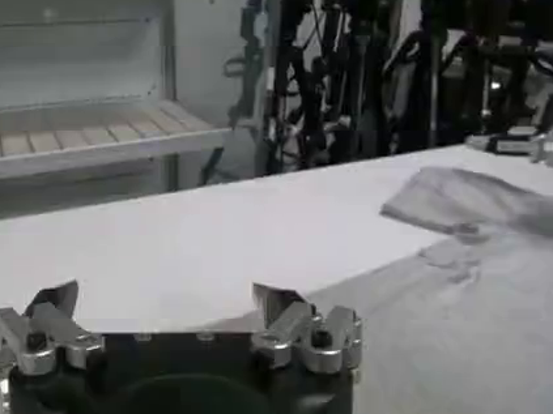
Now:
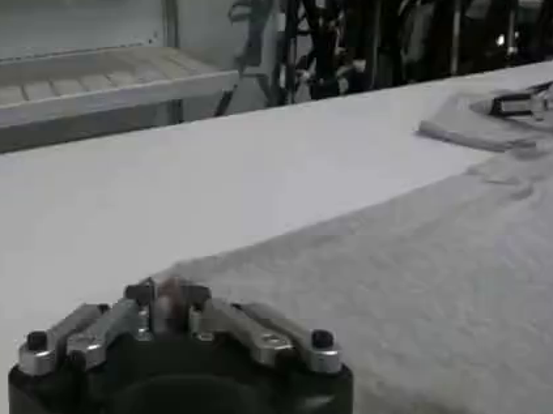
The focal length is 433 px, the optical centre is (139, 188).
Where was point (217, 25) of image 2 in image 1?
[212, 81]
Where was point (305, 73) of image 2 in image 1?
[293, 128]
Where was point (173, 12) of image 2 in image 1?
[171, 67]
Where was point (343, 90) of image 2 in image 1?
[329, 145]
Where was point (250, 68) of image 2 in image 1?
[243, 120]
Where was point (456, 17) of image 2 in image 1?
[434, 81]
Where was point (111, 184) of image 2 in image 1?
[110, 254]
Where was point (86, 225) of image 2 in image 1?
[88, 294]
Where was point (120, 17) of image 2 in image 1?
[122, 71]
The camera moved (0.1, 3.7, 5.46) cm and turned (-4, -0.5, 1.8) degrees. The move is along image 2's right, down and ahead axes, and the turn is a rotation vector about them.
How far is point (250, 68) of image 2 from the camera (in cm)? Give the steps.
Same point in image 1: (243, 120)
Lens distortion: small
Without the rotation = (243, 120) rotated by (4, 0.5, -1.8) degrees = (246, 85)
Shift in y = 85 − 68 = 17 px
Pixels from centre = 85 − 188 = -103 px
Depth = (focal length × move down − pixels from centre × move ahead) / shift = (433 × 3.7 − (-103) × 5.46) / 17 = (1602.1 − (-562.38)) / 17 = 2164.48 / 17 = 127.3 cm
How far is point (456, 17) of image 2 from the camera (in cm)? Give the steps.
Same point in image 1: (434, 81)
Lens distortion: small
Without the rotation = (434, 81) rotated by (4, 0.5, -1.8) degrees = (442, 38)
Shift in y = 38 − 17 = 21 px
Pixels from centre = 38 − 188 = -150 px
Depth = (focal length × move down − pixels from centre × move ahead) / shift = (433 × 3.7 − (-150) × 5.46) / 21 = (1602.1 − (-819)) / 21 = 2421.1 / 21 = 115.3 cm
